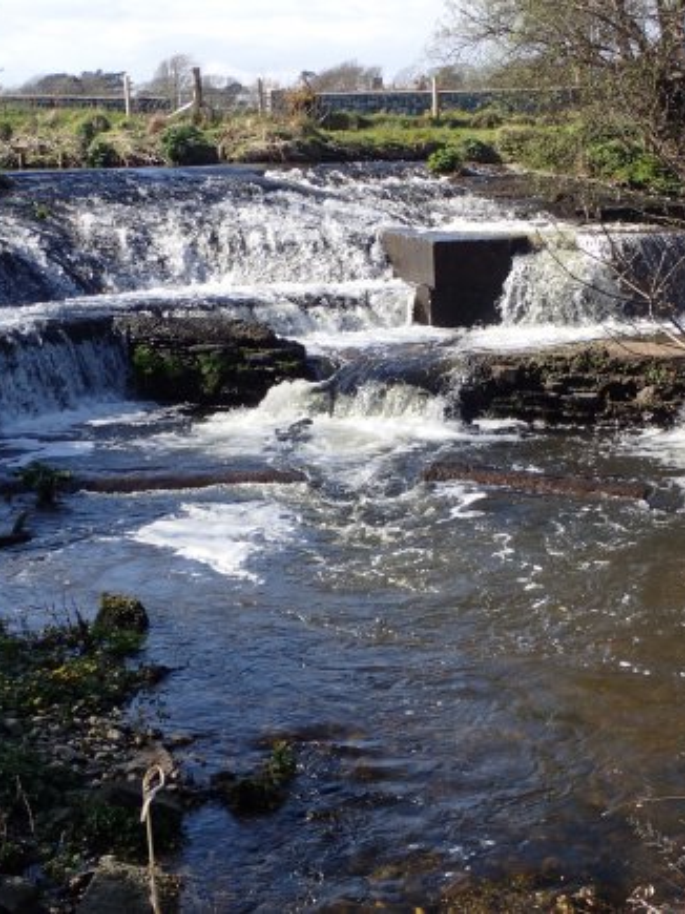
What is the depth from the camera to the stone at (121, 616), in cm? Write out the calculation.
Edges: (94, 618), (149, 619)
Physical size parallel to the image plane ≈ 35.9 cm
Apparent size = √((149 - 94)² + (619 - 618)²) = 55 px
Focal length ≈ 1280 px
Distance from the camera = focal length × physical size / apparent size = 1280 × 35.9 / 55 = 835.5 cm
